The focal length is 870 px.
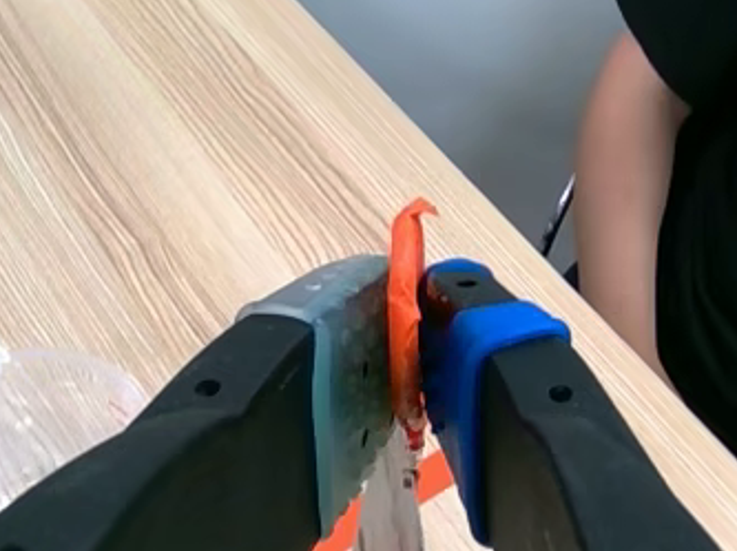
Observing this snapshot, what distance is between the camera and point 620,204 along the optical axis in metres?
0.694

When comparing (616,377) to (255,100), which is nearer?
(616,377)

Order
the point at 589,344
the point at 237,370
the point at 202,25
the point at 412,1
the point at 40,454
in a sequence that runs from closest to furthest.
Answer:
1. the point at 237,370
2. the point at 40,454
3. the point at 589,344
4. the point at 202,25
5. the point at 412,1

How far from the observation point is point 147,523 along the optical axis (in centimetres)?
7.2

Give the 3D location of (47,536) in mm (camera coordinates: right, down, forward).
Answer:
(-24, 19, 68)

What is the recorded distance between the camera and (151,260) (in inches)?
20.43

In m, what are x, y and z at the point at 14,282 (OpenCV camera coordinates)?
(-0.189, 0.004, 0.497)

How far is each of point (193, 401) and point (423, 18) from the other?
0.858 meters

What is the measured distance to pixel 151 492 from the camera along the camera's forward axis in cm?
7.3

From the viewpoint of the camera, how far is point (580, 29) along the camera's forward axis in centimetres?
87.5

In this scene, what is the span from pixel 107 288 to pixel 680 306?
430 mm

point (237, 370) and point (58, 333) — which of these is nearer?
point (237, 370)

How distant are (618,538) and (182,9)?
26.28 inches

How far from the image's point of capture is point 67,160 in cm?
56.0

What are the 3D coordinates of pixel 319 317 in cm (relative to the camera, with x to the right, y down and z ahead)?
(-0.5, 0.5, 10.4)

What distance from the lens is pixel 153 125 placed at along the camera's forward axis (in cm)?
59.1

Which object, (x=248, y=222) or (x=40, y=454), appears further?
(x=248, y=222)

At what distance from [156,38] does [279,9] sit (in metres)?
0.103

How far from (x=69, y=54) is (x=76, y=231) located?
165 mm

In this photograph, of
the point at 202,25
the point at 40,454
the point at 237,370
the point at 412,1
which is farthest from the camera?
the point at 412,1

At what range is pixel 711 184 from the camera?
0.663m

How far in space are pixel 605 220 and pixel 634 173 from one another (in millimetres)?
45

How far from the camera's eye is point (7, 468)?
39.9 centimetres
